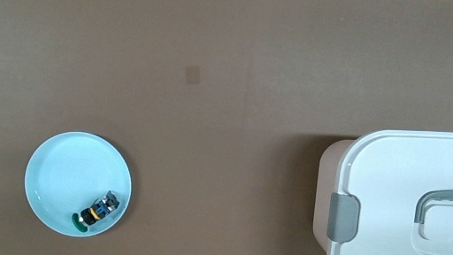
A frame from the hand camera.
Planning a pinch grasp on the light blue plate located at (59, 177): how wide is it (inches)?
7.4 inches
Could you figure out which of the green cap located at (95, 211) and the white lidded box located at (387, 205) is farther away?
the green cap
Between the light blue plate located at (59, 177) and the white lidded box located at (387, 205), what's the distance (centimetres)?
51.1 centimetres
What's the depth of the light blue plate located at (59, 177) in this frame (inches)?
23.9 inches
